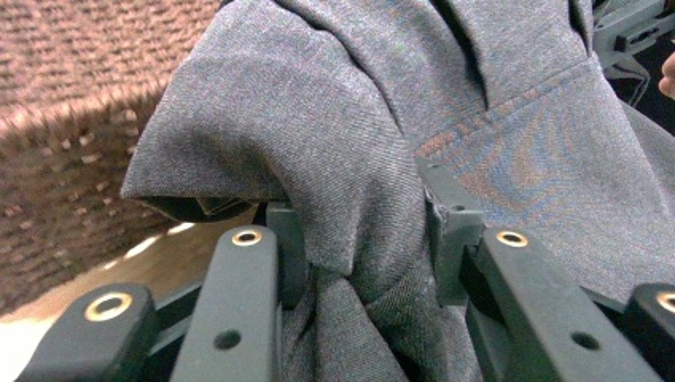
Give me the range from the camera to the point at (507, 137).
Close to 151 mm.
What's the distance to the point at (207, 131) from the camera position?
85 mm from the camera.
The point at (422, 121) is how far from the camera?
Around 130 mm.
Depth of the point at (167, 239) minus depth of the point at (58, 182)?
88 mm.
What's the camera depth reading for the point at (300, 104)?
That's 84 mm.
